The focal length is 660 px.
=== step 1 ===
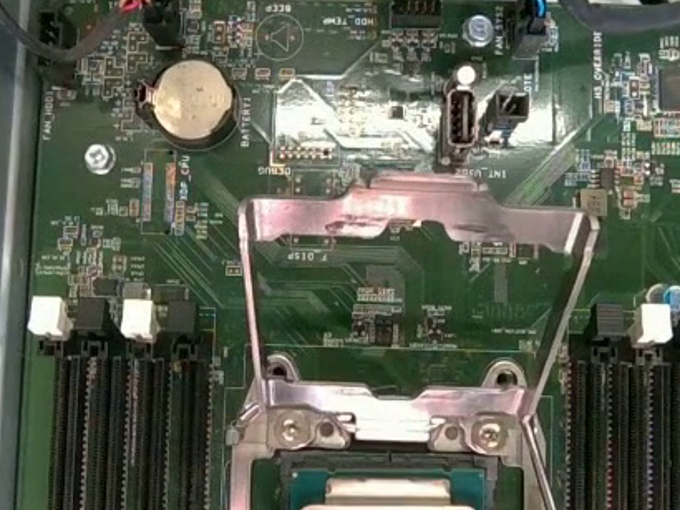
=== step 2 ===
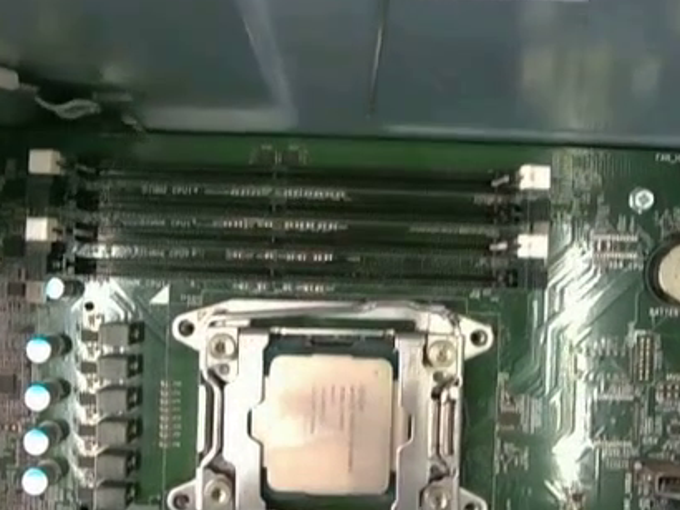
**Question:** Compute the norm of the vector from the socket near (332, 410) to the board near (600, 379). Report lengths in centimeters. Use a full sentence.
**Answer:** Measured in 3D, the distance from the socket near (332, 410) to the board near (600, 379) is 8.8 centimeters.

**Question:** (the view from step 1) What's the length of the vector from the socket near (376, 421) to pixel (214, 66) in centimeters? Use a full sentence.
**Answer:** The distance of the socket near (376, 421) from pixel (214, 66) is about 9.4 centimeters.

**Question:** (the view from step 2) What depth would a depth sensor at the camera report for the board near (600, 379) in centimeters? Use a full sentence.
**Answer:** In camera coordinates, the board near (600, 379) has a depth of 21.1 centimeters.

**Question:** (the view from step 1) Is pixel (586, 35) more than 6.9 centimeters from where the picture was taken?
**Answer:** yes

